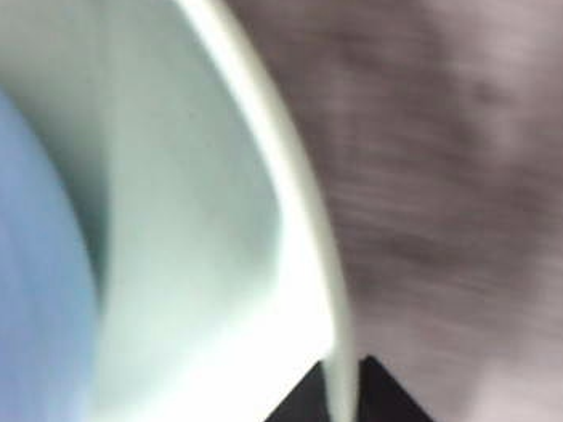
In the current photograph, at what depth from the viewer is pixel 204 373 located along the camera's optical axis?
163mm

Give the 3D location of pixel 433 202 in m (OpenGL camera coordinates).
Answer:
(0.027, 0.001, -0.124)

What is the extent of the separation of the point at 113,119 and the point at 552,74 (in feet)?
0.303

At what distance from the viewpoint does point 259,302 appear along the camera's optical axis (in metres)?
0.152

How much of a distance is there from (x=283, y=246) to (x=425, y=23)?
0.053m

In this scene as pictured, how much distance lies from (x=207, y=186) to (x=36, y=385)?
0.175 ft

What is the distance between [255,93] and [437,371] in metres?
0.062

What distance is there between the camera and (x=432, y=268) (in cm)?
12.7

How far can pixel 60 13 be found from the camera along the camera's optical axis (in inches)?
6.22

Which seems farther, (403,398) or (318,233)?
(318,233)

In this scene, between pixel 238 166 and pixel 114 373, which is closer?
pixel 238 166

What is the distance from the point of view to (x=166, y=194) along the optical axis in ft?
0.516

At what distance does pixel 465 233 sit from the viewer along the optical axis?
0.123m

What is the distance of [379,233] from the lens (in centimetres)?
13.1

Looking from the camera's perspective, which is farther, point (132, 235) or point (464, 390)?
point (132, 235)

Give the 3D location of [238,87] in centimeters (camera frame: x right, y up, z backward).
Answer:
(-0.8, 2.4, -13.9)

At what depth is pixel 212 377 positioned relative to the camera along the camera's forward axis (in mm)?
162

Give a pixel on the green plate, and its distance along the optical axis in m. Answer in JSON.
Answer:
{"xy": [217, 276], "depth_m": 0.156}
